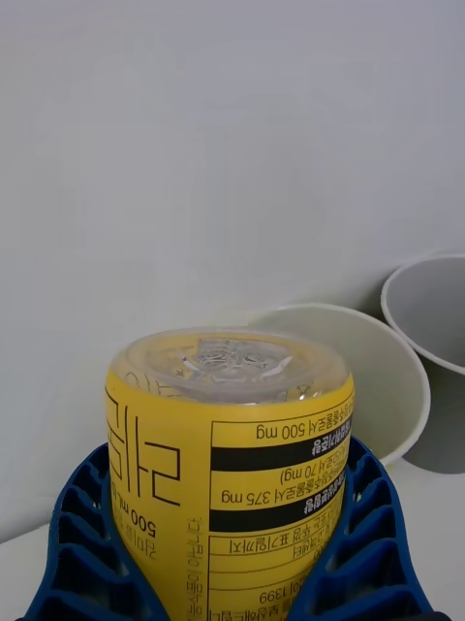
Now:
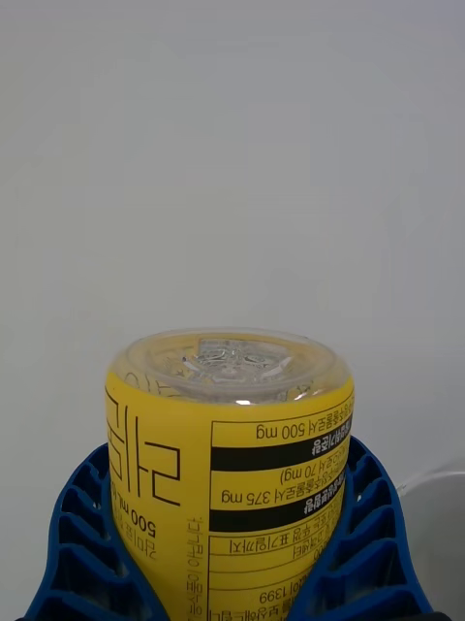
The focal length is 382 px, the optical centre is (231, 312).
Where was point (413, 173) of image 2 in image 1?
out of view
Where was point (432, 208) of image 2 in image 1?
out of view
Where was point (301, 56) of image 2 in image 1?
out of view
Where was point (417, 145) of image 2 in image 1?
out of view
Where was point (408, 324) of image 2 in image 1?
[453, 115]
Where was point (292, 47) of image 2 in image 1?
out of view
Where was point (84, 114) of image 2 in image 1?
out of view
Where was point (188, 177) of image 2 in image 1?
out of view
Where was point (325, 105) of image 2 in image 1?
out of view
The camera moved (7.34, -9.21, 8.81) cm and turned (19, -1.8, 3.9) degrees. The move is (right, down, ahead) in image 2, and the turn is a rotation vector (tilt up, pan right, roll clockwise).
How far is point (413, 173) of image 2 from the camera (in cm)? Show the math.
In image 1: out of view, so can't triangulate
Depth ≈ 31.6 cm
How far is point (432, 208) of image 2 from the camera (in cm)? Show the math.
In image 1: out of view, so can't triangulate
Depth ≈ 32.1 cm
